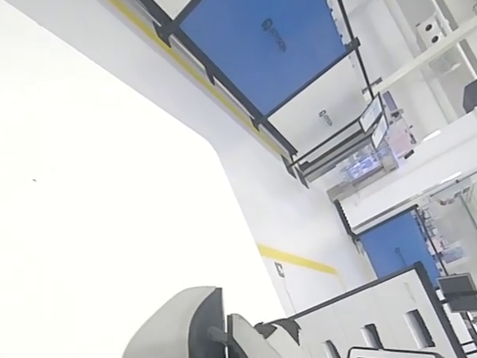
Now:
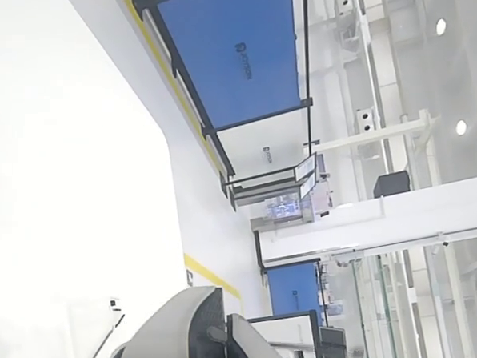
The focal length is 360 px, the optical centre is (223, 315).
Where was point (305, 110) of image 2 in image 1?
[354, 54]
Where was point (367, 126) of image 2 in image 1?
[435, 37]
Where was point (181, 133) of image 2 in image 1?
[233, 134]
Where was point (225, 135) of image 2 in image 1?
[277, 118]
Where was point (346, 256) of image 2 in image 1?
[450, 191]
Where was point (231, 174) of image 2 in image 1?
[294, 153]
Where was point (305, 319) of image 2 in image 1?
[411, 274]
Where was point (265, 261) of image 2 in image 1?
[354, 228]
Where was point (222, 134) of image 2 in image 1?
[273, 119]
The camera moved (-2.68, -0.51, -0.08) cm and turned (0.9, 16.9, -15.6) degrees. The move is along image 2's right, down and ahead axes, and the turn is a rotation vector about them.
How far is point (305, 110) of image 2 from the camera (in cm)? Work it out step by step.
Match in image 1: (354, 54)
Lens distortion: small
Without the rotation = (354, 54) rotated by (-0.9, -16.9, 15.6) degrees = (300, 110)
Disparity in x = 300 - 305 = -5 px, too small to triangulate
Depth ~ 296.7 cm
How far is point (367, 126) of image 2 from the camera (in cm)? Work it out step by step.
Match in image 1: (435, 37)
Lens distortion: small
Without the rotation = (435, 37) rotated by (-0.9, -16.9, 15.6) degrees = (364, 127)
Disparity in x = 364 - 367 = -3 px, too small to triangulate
Depth ~ 441.8 cm
